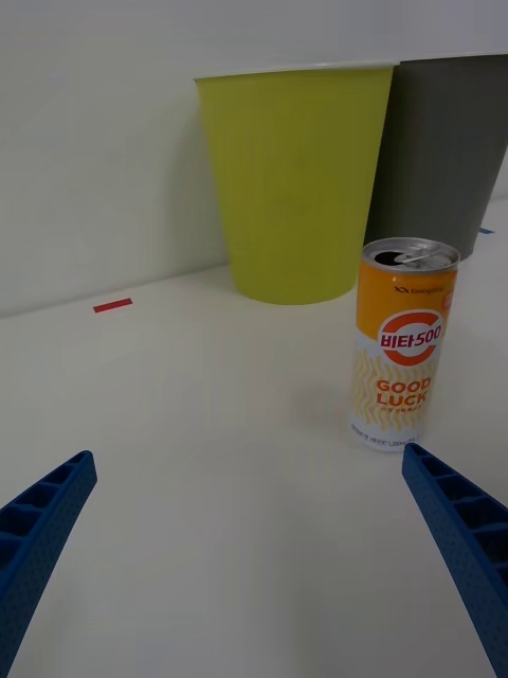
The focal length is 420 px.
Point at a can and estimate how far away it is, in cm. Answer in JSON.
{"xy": [404, 300], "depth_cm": 21.8}
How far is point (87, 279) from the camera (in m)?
0.521
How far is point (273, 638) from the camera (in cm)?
18.2
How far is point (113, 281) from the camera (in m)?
0.537
